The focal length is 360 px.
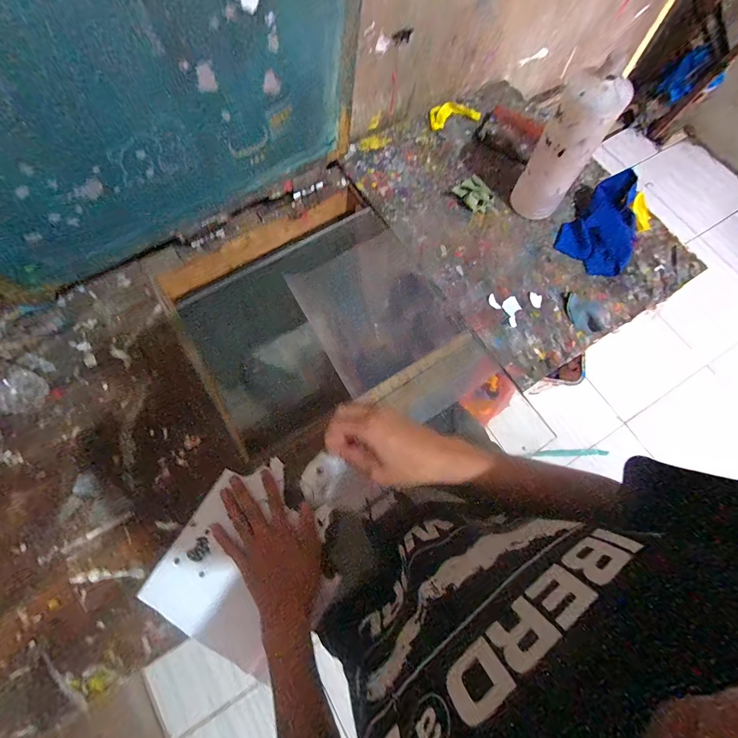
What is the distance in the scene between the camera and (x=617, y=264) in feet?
2.04

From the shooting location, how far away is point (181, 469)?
49.7 cm

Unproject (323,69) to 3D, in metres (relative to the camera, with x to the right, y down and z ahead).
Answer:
(-0.056, -0.372, 0.443)

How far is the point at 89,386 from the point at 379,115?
0.70 meters

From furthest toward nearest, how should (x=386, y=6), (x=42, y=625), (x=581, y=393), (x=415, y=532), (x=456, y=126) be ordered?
1. (x=581, y=393)
2. (x=456, y=126)
3. (x=386, y=6)
4. (x=42, y=625)
5. (x=415, y=532)

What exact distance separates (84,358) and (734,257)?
2.25 metres

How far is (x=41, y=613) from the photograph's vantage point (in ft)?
1.46

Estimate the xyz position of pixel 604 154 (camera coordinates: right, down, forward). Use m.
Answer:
(1.091, -0.996, 1.654)

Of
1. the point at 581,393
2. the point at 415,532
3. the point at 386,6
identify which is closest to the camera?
the point at 415,532

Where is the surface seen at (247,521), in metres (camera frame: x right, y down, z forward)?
(-0.161, 0.201, 0.470)

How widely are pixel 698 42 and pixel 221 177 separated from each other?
1837mm

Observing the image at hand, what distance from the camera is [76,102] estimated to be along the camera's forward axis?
42.0 centimetres

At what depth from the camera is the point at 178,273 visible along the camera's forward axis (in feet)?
2.03

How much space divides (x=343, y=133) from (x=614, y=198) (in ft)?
1.56

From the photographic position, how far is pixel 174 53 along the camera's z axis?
42.9cm

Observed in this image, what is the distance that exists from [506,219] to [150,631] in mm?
816

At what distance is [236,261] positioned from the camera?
66.3cm

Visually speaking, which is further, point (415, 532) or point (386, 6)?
point (386, 6)

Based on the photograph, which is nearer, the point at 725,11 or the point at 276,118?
the point at 276,118

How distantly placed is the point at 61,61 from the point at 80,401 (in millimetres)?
417

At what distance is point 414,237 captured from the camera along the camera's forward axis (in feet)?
2.06

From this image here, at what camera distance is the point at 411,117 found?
732 millimetres
